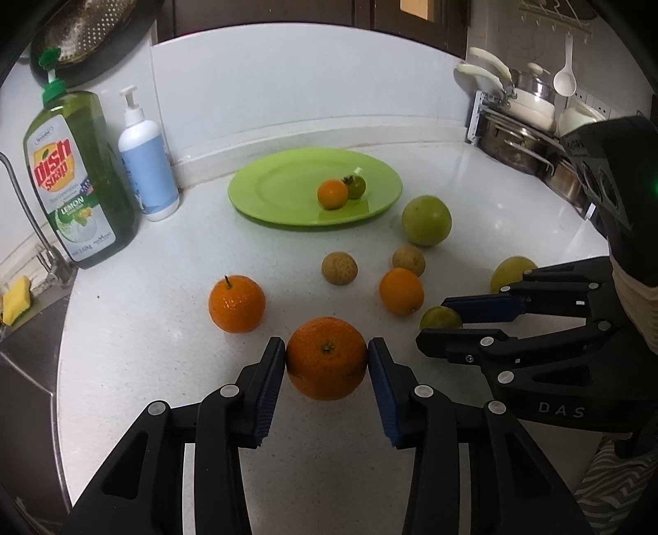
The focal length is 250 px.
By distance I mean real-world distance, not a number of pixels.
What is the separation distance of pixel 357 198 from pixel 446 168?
24.1 cm

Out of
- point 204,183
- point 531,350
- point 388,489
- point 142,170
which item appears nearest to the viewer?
point 531,350

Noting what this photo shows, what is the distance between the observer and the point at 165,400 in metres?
0.133

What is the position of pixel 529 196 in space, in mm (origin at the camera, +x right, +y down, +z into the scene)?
(403, -163, 359)

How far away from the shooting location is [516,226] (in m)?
0.279

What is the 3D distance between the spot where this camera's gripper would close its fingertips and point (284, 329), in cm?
5.5

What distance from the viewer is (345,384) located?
10.7 centimetres

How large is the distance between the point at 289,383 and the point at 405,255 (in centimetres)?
13.0

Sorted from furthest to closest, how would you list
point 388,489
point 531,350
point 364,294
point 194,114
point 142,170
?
point 194,114 > point 142,170 > point 364,294 > point 388,489 > point 531,350

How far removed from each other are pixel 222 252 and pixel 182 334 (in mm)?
94

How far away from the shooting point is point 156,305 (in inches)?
7.40

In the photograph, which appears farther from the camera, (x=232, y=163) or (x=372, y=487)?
(x=232, y=163)

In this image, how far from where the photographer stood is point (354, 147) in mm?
437

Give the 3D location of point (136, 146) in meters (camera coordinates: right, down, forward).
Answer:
(-0.216, -0.152, 0.197)

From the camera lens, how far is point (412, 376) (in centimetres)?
8.8

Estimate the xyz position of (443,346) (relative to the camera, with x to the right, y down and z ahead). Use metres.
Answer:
(0.065, 0.037, 0.126)

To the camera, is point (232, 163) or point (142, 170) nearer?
point (142, 170)

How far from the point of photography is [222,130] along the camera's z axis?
321mm

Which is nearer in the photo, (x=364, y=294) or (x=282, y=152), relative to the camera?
(x=364, y=294)

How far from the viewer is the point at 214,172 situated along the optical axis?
0.348m

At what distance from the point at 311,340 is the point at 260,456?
81 mm

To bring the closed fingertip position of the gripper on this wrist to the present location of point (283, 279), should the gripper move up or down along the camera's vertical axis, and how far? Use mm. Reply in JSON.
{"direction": "up", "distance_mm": 35}

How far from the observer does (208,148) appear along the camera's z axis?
32.7 cm

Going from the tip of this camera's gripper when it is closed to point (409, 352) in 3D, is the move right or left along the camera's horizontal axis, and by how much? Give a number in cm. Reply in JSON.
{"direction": "right", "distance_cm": 5.8}

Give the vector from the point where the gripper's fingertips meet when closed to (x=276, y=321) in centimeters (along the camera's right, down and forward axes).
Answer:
(-3.6, -0.4, 5.1)

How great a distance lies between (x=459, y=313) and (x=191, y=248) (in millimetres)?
252

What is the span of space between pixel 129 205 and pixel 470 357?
37.9 cm
